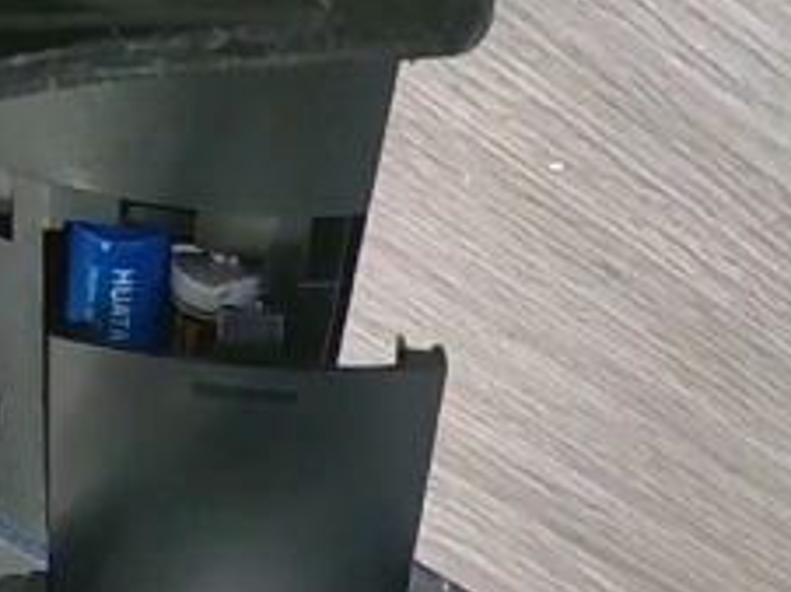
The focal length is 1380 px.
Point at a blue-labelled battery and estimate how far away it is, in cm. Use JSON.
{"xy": [110, 285], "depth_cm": 12.7}
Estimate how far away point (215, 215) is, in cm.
12.4
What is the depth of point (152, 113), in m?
0.116
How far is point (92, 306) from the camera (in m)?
0.129
